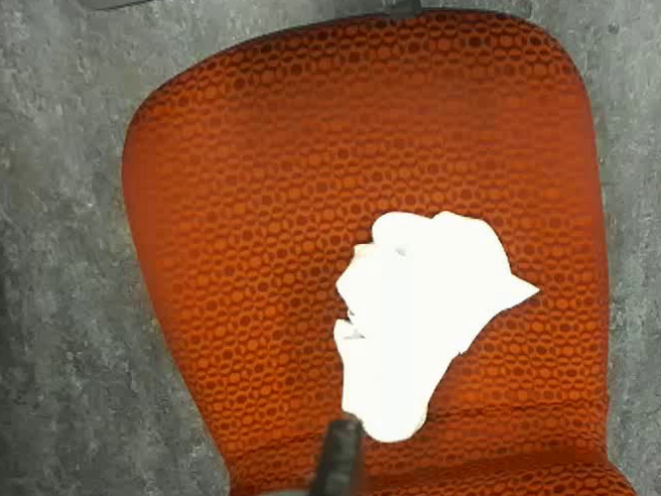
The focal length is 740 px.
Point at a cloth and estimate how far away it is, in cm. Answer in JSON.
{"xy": [429, 281], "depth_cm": 75.7}
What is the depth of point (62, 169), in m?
1.35
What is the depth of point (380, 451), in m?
0.86
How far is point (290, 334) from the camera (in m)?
0.85
